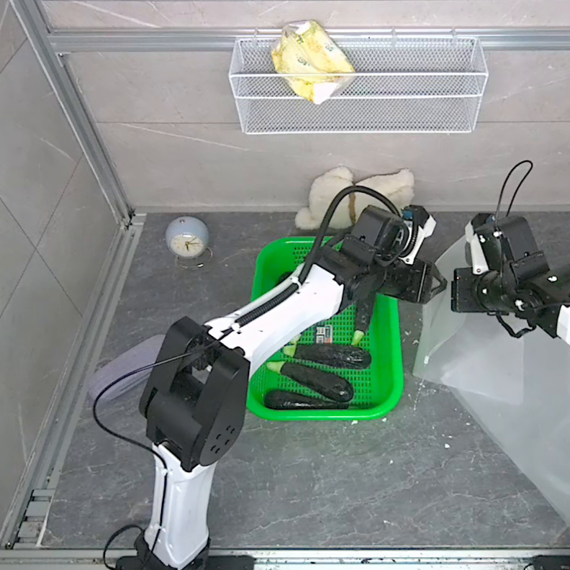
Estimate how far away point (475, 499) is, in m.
0.831
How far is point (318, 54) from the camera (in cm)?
89.1
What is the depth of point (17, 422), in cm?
89.8
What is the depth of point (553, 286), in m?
0.601
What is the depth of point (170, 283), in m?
1.104
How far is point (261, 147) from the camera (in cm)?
114.0
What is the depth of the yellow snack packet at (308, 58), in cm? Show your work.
Actual size: about 12.4 cm
Opposite edges: (282, 32), (334, 84)
Apparent size = sqrt((334 - 282)^2 + (84 - 32)^2) = 74 px
Focal length: about 520 px
Distance from the camera = focal length * actual size / apparent size = 520 * 12.4 / 74 = 87.1 cm
